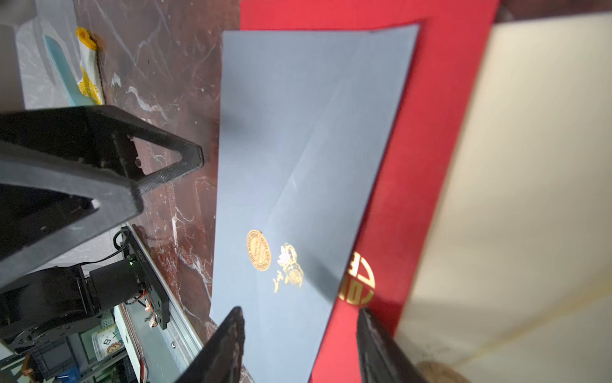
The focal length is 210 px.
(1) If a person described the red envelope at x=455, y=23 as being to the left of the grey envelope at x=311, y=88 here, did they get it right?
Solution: No
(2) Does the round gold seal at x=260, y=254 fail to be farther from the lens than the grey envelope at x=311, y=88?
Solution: No
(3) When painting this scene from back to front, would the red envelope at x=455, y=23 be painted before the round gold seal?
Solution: No
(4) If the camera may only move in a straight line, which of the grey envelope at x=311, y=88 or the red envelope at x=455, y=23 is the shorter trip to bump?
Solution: The red envelope
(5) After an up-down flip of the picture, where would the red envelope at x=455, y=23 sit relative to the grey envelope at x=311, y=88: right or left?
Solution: Right
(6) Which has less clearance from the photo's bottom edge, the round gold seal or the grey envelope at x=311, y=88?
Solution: The round gold seal
